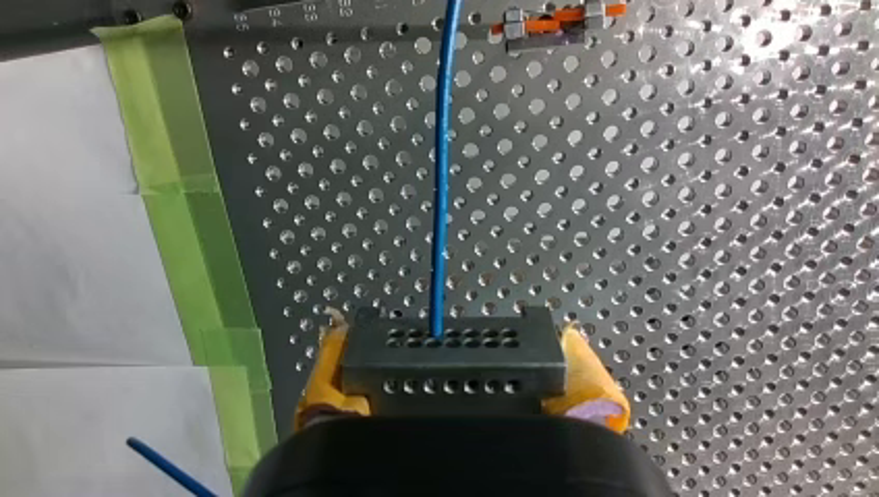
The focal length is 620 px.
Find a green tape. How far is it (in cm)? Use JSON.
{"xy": [144, 46], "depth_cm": 35.9}
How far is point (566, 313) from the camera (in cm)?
39.4
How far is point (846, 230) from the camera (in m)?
0.363
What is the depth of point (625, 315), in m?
0.389
